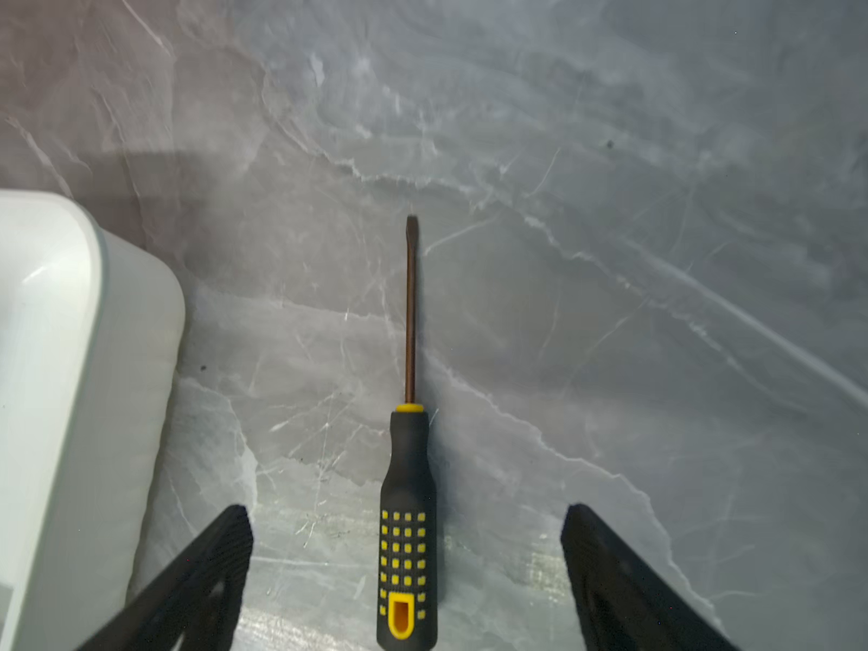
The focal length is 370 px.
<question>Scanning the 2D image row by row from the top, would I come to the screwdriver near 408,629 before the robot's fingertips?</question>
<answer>No.</answer>
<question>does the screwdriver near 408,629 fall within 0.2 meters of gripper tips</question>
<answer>yes</answer>
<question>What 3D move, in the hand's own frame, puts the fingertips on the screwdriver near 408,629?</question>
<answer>It's 0.1 centimeters left, 8.7 centimeters down and 1.8 centimeters forward in the gripper's frame.</answer>
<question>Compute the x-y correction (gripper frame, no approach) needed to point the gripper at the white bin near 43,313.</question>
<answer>Aligning the claw with the white bin near 43,313 in the end effector's frame takes 24.9 centimeters left and 2.1 centimeters down.</answer>
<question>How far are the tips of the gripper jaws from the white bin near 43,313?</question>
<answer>About 29.7 centimeters from the white bin near 43,313.</answer>
